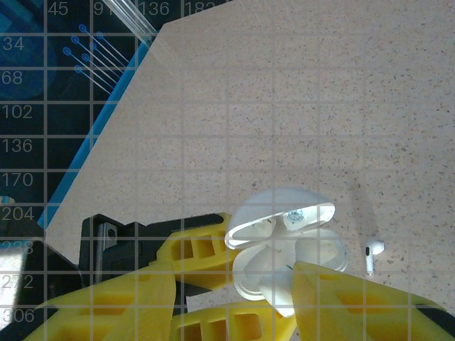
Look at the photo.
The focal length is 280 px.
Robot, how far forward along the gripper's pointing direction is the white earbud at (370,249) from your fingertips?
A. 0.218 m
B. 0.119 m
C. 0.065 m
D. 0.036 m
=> B
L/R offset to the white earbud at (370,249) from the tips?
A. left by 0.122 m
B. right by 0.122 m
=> B
